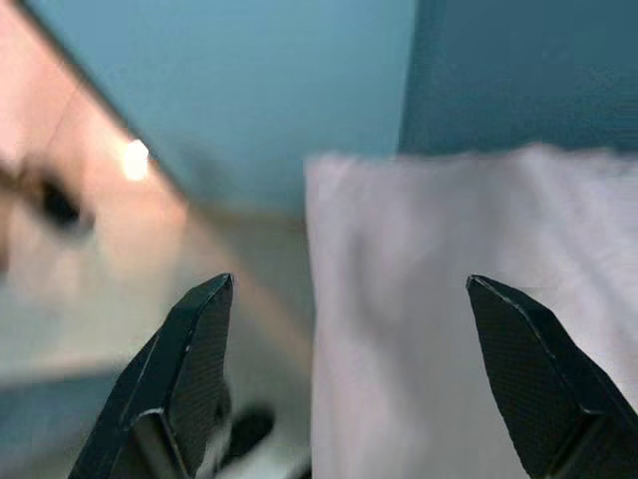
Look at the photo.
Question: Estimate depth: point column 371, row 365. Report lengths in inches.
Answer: approximately 9.3 inches

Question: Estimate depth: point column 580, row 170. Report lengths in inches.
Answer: approximately 9.5 inches

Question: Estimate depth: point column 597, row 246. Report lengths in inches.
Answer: approximately 8.0 inches

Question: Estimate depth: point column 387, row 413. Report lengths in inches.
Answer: approximately 8.5 inches

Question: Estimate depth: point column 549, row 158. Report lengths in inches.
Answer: approximately 10.0 inches

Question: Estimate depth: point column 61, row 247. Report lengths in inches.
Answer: approximately 35.2 inches

